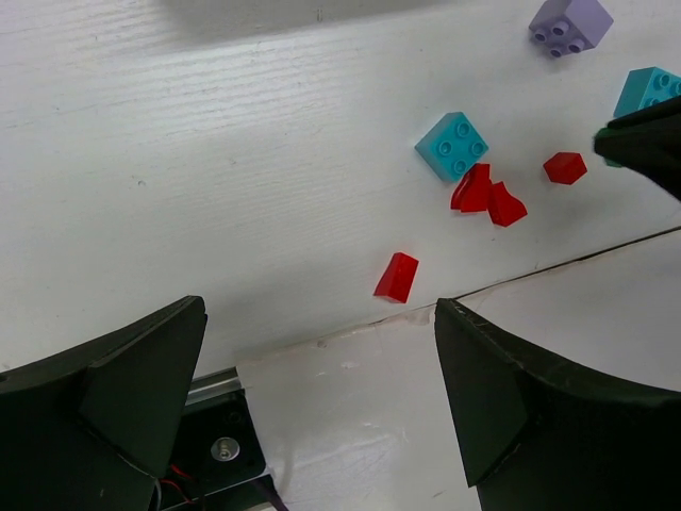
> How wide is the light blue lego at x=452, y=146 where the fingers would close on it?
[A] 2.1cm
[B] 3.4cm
B
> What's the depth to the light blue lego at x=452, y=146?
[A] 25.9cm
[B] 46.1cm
A
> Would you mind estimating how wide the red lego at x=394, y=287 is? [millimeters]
20mm.
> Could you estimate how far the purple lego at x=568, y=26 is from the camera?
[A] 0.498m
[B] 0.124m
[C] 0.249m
C
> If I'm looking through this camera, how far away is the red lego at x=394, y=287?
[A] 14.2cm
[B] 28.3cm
B
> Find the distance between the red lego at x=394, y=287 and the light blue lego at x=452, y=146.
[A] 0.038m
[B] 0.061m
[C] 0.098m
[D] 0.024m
C
